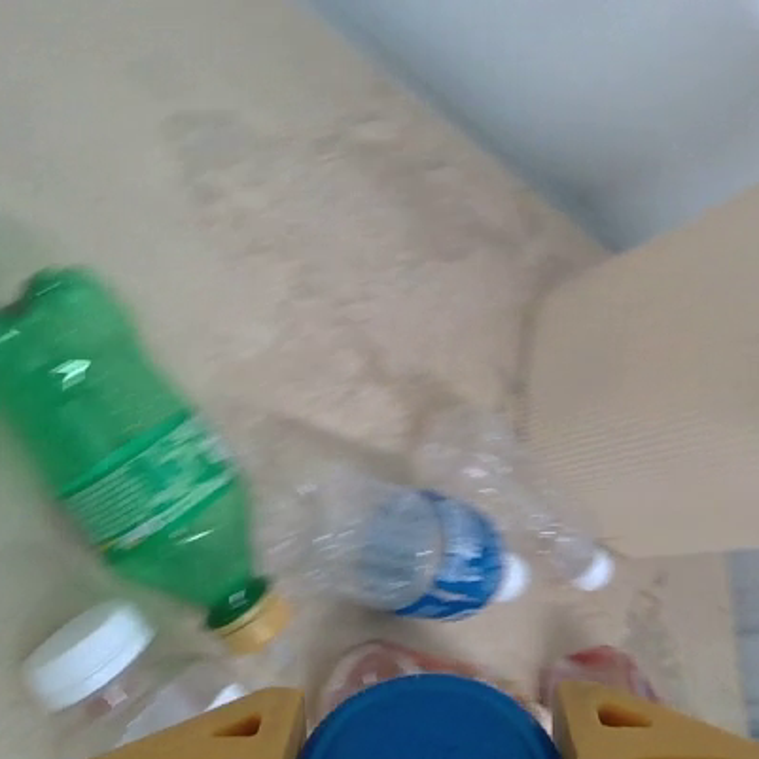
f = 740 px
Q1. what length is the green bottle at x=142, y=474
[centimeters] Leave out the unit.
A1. 15.3

